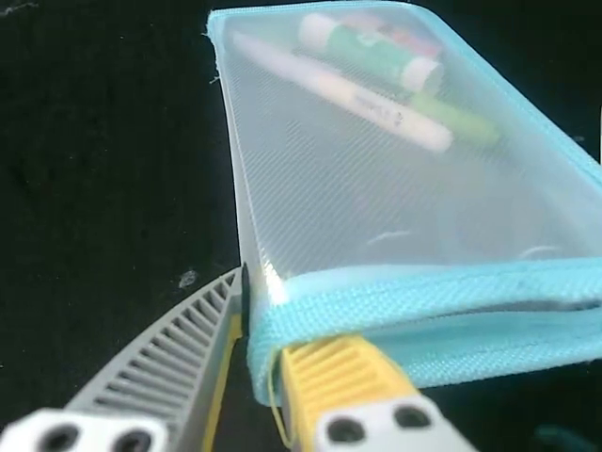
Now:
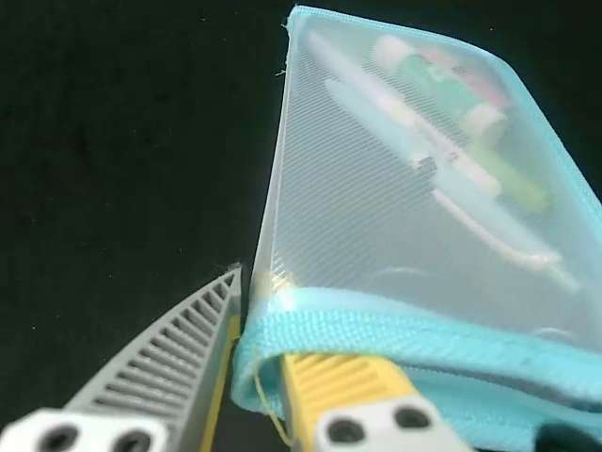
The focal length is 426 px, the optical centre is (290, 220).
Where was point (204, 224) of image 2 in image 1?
[153, 238]
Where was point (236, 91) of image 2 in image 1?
[165, 103]
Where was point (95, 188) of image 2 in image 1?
[40, 220]
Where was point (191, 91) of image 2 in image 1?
[120, 110]
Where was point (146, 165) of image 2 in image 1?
[87, 189]
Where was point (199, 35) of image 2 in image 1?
[120, 53]
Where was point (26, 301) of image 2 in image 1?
out of view
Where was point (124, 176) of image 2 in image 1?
[67, 203]
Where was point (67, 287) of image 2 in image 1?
[28, 321]
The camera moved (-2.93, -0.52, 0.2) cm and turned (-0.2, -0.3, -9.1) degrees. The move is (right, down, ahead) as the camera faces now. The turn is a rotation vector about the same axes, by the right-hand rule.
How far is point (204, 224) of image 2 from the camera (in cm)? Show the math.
In image 1: (153, 238)
Lens distortion: small
Corrected for the turn = (153, 238) rotated by (0.2, 0.3, 9.1) degrees = (154, 215)
Disparity in x = 154 - 204 = -50 px
Pixels from centre = 154 - 290 = -136 px
Depth = (focal length * move right - pixels from centre * move ahead) / disparity = (426 * (-2.93) - (-136) * 0.2) / (-50) = (-1248.18 - (-27.2)) / (-50) = -1220.98 / (-50) = 24.4 cm
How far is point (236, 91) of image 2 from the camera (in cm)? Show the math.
In image 1: (165, 103)
Lens distortion: small
Corrected for the turn = (165, 103) rotated by (0.2, 0.3, 9.1) degrees = (187, 83)
Disparity in x = 187 - 236 = -49 px
Pixels from centre = 187 - 290 = -103 px
Depth = (focal length * move right - pixels from centre * move ahead) / disparity = (426 * (-2.93) - (-103) * 0.2) / (-49) = (-1248.18 - (-20.6)) / (-49) = -1227.58 / (-49) = 25.1 cm
